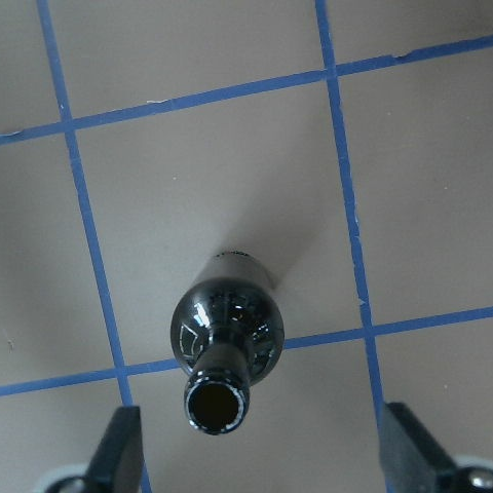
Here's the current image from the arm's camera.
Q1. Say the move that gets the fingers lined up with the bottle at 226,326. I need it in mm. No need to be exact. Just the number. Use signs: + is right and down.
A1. (-10, -2)

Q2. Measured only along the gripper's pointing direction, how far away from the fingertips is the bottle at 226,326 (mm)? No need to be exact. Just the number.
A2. 115

